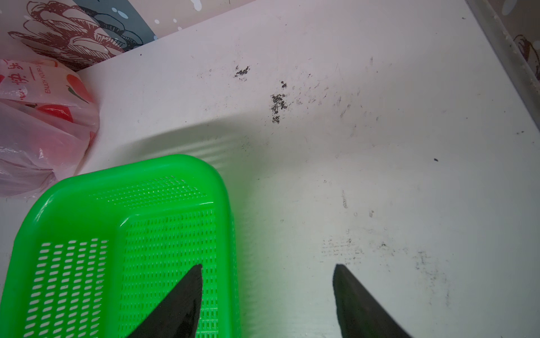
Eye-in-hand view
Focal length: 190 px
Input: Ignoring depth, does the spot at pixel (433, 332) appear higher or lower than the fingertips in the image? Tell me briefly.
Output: In the image, the spot at pixel (433, 332) appears lower than the fingertips.
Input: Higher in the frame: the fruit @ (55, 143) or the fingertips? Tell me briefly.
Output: In the frame, the fruit @ (55, 143) appears higher than the fingertips.
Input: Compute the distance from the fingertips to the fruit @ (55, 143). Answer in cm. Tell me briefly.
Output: Measured from the fingertips, the fruit @ (55, 143) is 43.2 cm away.
